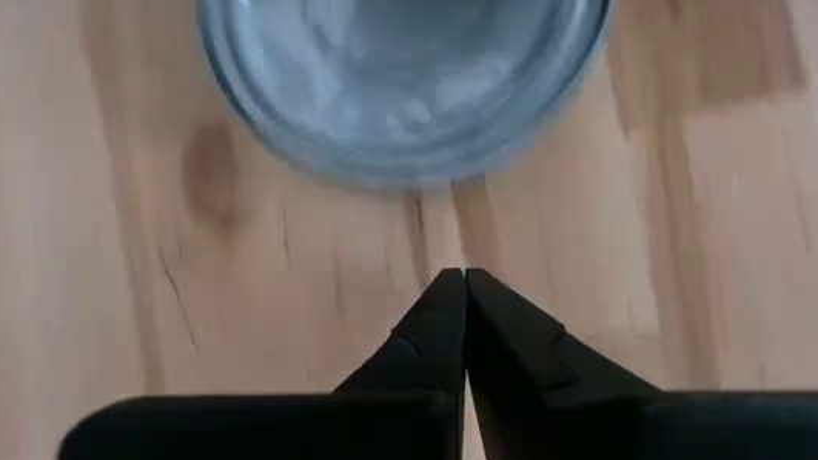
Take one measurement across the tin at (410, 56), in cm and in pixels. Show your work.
Actual size ≈ 9.4 cm
Endpoints: (207, 56), (590, 56)
Apparent size = 590 − 207 = 383 px
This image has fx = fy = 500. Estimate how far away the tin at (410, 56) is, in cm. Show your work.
Depth = focal length × actual size ÷ apparent size = 500 × 9.4 ÷ 383 = 12.3 cm
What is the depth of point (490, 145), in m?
0.122
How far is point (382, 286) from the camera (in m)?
0.128
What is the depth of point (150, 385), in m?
0.136
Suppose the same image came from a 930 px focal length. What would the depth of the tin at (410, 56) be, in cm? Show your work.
Depth = focal length × actual size ÷ apparent size = 930 × 9.4 ÷ 383 = 22.8 cm
